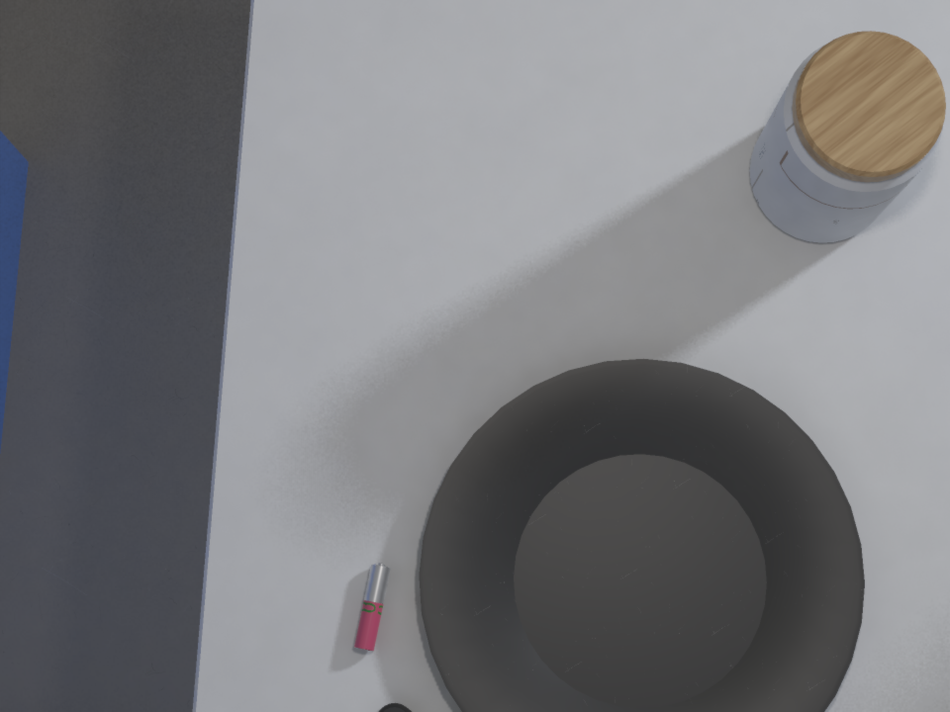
How much distance separates the camera from pixel (901, 439)?
Options: 165 cm | 112 cm
112 cm
What's the range from the camera to the jar at (847, 135)?
Options: 99 cm | 59 cm
99 cm
depth check: pixel (114, 653) vs pixel (841, 522), which is farther
Options: pixel (114, 653) | pixel (841, 522)
pixel (114, 653)
Find the distance between pixel (7, 681) and the camera.
Options: 267 cm | 172 cm
172 cm
What's the distance from my viewpoint to the battery at (372, 606)?
Options: 32 cm | 49 cm | 110 cm | 73 cm
110 cm
Depth of the plate at (641, 552) from the viewer?
Options: 176 cm | 441 cm | 278 cm | 111 cm
111 cm
What's the depth to pixel (906, 177)?
Options: 64 cm | 101 cm
101 cm
